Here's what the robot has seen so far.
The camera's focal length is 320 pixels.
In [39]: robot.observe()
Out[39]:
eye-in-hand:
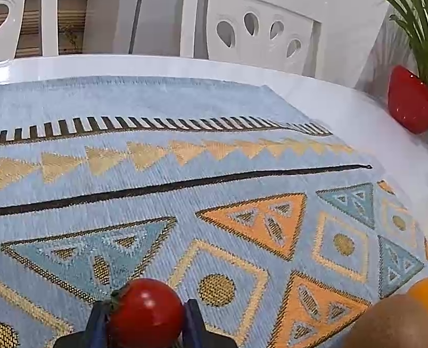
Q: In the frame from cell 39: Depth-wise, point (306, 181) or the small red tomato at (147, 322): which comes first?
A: the small red tomato at (147, 322)
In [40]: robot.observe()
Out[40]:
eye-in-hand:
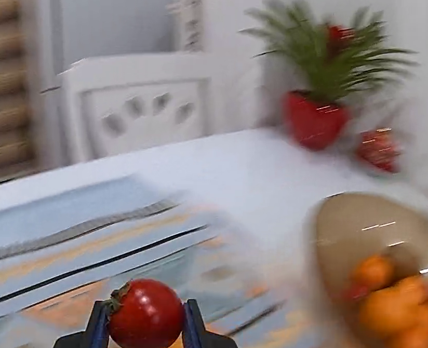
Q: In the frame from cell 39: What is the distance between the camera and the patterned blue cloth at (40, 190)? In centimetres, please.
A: roughly 14.8 cm
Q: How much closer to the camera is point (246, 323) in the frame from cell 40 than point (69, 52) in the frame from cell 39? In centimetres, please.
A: 114.1 cm
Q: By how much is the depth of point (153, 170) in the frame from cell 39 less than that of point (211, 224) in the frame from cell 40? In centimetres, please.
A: 19.7 cm
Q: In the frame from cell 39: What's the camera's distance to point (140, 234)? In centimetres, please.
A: roughly 15.1 cm
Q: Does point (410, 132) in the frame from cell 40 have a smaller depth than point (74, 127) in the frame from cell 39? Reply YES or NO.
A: NO
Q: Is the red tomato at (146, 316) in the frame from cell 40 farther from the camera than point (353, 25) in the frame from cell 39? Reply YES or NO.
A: NO
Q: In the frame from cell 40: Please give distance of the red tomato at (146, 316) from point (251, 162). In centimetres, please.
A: roughly 52.5 cm
